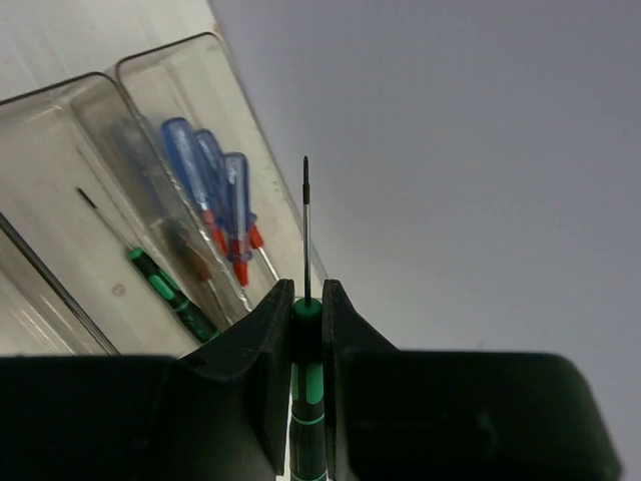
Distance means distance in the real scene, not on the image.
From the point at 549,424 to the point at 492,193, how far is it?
0.276 meters

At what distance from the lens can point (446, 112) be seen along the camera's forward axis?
0.268 meters

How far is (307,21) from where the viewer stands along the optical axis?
0.283 metres

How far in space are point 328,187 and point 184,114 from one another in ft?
0.436

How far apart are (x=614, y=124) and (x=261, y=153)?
0.841 ft

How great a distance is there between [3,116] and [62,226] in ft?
0.208

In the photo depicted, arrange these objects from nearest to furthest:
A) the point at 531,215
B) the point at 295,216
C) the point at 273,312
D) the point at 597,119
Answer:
1. the point at 273,312
2. the point at 597,119
3. the point at 531,215
4. the point at 295,216

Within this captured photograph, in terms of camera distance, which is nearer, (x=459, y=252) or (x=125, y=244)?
(x=125, y=244)

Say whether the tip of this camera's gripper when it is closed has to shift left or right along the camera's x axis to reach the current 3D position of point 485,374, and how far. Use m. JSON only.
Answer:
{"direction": "right", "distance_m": 0.020}

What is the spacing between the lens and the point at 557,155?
0.246 meters

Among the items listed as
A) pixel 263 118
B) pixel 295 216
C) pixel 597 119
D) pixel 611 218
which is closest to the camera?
pixel 597 119

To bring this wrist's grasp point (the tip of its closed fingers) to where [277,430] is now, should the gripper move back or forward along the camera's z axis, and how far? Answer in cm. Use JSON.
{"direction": "back", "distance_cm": 5.6}

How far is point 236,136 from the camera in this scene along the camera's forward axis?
1.074 feet

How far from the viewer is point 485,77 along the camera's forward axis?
0.800ft

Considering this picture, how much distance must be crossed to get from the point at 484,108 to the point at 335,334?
22.2 cm

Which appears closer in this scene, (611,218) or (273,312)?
(273,312)

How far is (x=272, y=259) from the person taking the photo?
35.5 cm

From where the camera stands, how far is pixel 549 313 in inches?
12.07

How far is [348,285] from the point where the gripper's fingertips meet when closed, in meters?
0.260

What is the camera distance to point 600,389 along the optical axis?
31.9cm

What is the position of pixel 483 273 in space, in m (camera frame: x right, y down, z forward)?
(0.131, 0.022, 0.318)

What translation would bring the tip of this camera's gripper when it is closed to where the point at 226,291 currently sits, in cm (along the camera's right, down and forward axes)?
(-6.2, 1.6, 12.7)

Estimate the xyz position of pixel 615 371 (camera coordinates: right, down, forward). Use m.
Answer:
(0.229, 0.099, 0.304)

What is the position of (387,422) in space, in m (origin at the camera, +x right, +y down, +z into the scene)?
(0.005, 0.014, 0.031)

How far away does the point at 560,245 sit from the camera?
27.4cm

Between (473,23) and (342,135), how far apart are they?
12.3cm
